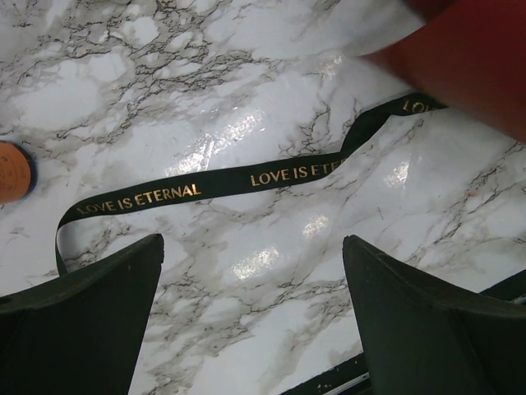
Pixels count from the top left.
From the camera's view, which side of the small orange bottle at (17, 164), right or left, is nearer to the gripper? Format: JSON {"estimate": "right"}
If the small orange bottle at (17, 164) were knocked straight sideways toward the farther of the photo's left and right edges, which edge would it head for, left or right? Format: JSON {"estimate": "right"}
